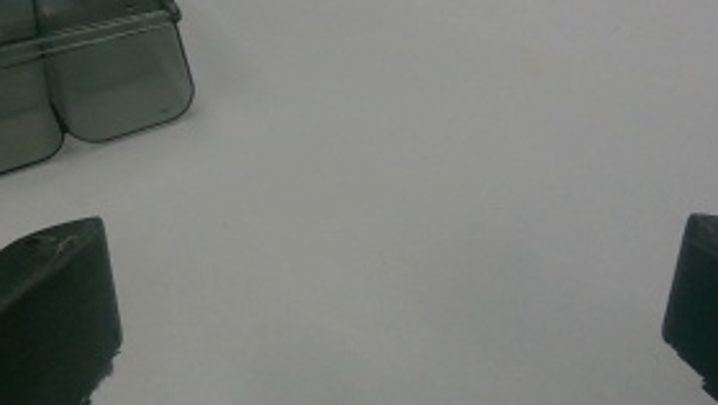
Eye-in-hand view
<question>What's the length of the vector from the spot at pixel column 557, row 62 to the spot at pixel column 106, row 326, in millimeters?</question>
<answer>258 mm</answer>
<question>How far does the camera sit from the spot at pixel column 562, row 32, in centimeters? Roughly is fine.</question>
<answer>31 cm</answer>
